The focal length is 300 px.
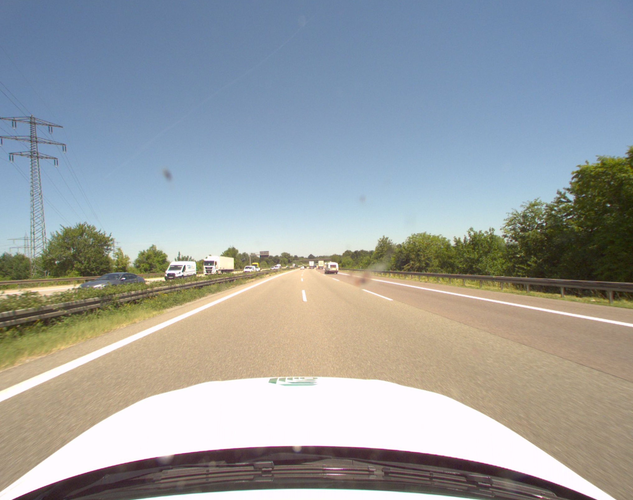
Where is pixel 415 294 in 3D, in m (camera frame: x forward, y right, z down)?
(15.68, 4.91, 2.26)

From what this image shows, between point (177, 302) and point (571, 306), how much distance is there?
14.7 meters

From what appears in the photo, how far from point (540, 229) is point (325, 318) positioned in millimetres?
19259

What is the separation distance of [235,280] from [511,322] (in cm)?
2337

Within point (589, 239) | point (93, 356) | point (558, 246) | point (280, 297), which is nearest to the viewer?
point (93, 356)

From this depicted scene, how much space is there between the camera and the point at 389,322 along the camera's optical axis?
8093 millimetres

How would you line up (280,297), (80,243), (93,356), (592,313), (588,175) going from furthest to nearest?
1. (80,243)
2. (588,175)
3. (280,297)
4. (592,313)
5. (93,356)

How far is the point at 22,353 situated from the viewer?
4.84m

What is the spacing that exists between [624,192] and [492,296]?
696 centimetres

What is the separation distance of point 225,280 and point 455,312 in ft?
56.1

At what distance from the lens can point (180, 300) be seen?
41.7ft

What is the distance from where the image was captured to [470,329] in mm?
7345

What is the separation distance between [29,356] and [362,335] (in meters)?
6.31

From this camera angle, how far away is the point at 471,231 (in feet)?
100

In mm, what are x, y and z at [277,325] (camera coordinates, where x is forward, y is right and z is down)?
(7680, -1031, 1928)

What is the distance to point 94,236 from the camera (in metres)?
39.0

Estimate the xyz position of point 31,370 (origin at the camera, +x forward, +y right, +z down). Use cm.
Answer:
(414, -436, 181)

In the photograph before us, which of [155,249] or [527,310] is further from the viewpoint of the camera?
[155,249]

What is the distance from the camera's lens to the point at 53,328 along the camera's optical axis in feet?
21.5

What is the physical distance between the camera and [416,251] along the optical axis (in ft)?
142

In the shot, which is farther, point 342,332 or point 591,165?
point 591,165

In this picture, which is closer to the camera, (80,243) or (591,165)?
(591,165)

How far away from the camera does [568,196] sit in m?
20.1
